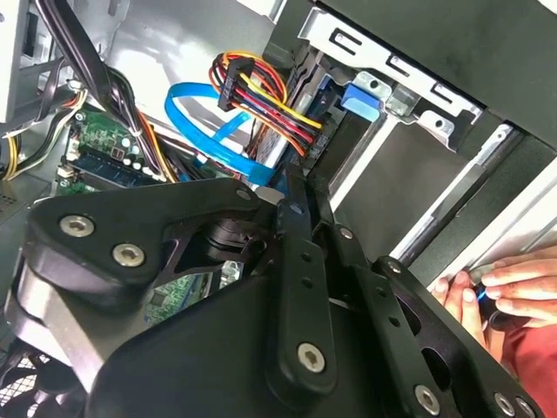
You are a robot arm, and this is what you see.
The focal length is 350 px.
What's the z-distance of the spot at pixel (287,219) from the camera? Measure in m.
0.112 meters.
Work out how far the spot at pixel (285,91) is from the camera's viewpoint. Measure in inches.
Somewhere near 8.3 inches.
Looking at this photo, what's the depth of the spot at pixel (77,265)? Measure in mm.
Somewhere near 63 millimeters.
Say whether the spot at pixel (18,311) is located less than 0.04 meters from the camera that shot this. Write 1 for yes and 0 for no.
0
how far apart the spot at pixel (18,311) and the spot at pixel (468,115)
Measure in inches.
Somewhere around 6.6 inches.
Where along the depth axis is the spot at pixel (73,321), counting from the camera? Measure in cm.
Somewhere near 6.3 centimeters.
